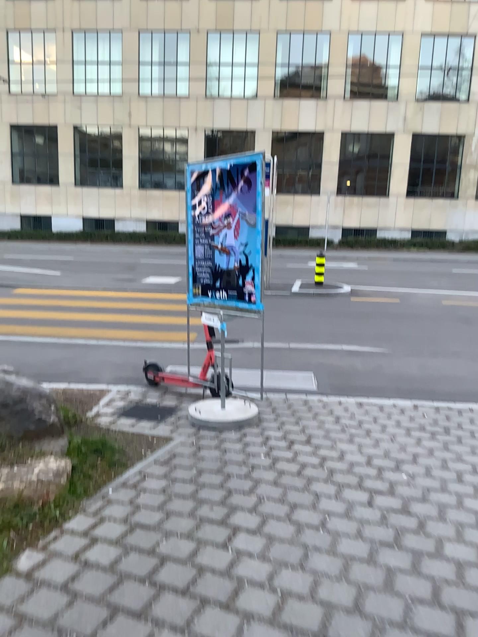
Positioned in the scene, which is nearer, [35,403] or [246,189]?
[35,403]

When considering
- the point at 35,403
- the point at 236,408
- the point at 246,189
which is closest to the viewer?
the point at 35,403

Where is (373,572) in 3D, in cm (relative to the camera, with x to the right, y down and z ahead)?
(63, 121, 247)

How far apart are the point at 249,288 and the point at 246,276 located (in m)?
0.10

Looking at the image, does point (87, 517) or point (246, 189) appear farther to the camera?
point (246, 189)

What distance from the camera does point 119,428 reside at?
13.8ft

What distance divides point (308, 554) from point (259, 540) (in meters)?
0.26

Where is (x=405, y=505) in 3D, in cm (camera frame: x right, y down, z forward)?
(99, 114, 313)

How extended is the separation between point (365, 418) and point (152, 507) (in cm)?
242

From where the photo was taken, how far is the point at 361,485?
11.1 ft

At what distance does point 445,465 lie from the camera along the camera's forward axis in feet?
12.2

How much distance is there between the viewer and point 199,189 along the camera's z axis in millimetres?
4656

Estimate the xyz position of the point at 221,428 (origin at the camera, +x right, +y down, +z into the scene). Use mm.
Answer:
(-134, 948, 4316)

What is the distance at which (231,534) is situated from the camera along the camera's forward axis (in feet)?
8.93

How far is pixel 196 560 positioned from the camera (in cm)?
250

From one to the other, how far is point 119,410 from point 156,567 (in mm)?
2228

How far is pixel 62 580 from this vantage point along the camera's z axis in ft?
7.60

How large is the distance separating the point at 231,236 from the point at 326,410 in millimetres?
1860

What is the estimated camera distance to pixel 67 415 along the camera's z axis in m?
3.71

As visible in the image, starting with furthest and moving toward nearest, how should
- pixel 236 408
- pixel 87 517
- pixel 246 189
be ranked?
pixel 236 408 > pixel 246 189 > pixel 87 517

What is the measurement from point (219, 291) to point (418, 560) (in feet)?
8.85

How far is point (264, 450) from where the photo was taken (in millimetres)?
3889
